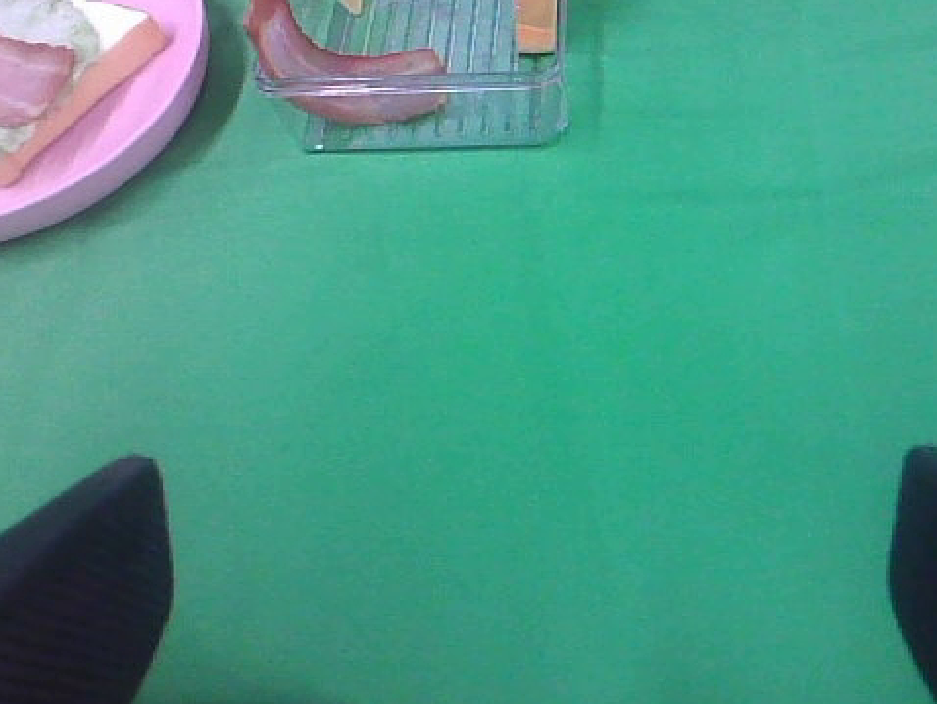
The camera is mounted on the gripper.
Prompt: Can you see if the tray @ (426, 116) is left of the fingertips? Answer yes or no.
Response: yes

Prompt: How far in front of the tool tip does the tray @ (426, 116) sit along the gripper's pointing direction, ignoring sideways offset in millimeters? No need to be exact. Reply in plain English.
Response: About 330 millimetres.

